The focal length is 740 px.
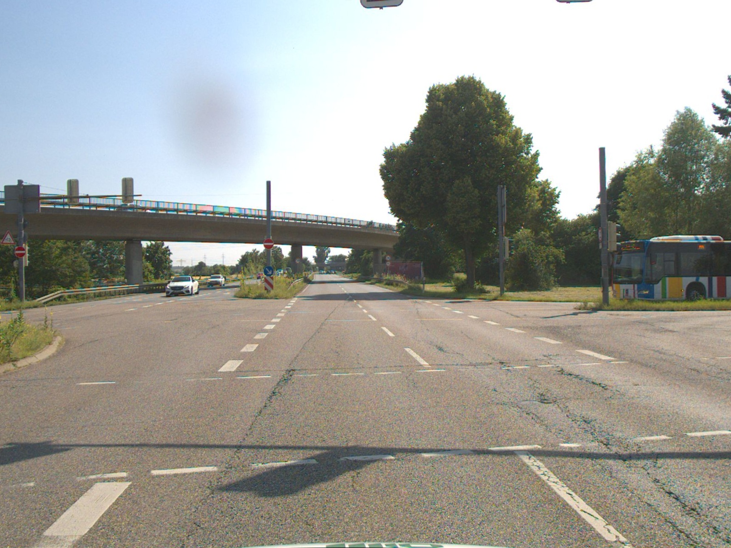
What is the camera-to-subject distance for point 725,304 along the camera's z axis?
30.4 meters

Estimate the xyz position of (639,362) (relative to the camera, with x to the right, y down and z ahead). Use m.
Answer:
(4.62, 1.43, 12.61)

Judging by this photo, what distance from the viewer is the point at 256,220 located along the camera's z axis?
7956cm

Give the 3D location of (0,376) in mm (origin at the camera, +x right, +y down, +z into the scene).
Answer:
(-5297, 1427, 10571)

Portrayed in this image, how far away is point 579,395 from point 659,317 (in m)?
16.7

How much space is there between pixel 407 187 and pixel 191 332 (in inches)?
1388

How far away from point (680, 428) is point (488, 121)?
4641 centimetres

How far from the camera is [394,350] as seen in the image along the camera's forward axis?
14692mm

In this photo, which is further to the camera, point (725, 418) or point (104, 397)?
point (104, 397)

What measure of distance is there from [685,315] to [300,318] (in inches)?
512

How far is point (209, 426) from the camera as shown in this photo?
7.32 m

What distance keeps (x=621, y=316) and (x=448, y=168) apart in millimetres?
27632

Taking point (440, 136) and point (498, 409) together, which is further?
point (440, 136)

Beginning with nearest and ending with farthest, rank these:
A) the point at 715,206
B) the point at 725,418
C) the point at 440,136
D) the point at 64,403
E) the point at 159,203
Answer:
the point at 725,418
the point at 64,403
the point at 715,206
the point at 440,136
the point at 159,203

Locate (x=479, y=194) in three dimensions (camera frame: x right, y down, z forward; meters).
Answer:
(7.54, -5.05, 49.31)

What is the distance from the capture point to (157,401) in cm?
868

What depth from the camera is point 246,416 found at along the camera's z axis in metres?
7.82

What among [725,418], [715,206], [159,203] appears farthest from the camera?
[159,203]

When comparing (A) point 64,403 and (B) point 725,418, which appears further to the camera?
(A) point 64,403

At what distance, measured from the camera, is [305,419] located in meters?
7.63

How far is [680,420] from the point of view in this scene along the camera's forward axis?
778 centimetres

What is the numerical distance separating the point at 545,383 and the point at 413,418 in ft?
10.6

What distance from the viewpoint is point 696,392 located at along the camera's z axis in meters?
9.56
